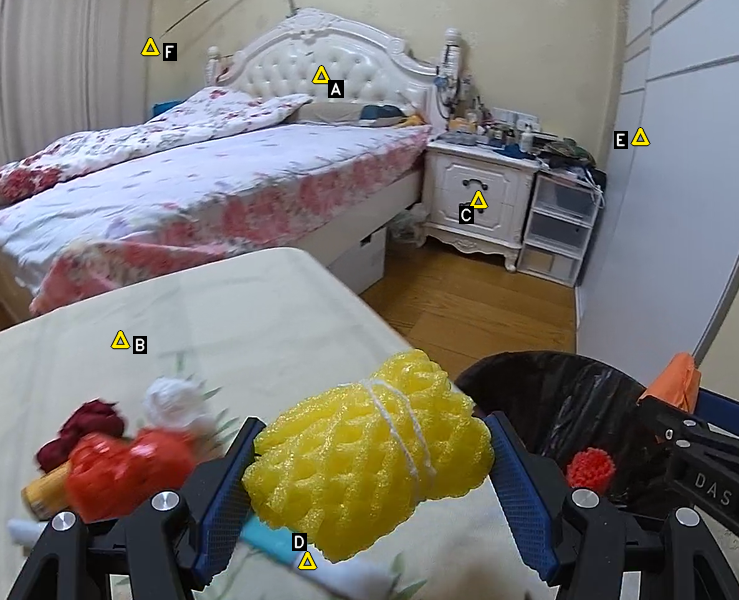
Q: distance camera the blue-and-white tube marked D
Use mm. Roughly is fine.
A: It's roughly 145mm from the lens.
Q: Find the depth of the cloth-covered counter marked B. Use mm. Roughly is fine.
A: That's 283mm.
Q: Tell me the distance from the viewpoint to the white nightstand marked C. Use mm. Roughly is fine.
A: Estimated at 1721mm.
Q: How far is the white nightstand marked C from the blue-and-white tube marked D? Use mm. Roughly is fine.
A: Best guess: 1772mm.
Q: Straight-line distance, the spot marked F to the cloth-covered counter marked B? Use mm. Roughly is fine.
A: About 3333mm apart.
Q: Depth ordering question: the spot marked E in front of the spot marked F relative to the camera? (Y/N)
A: Y
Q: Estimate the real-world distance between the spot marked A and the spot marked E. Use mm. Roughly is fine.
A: 1835mm
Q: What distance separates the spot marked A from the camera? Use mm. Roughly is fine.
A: The depth is 2067mm.
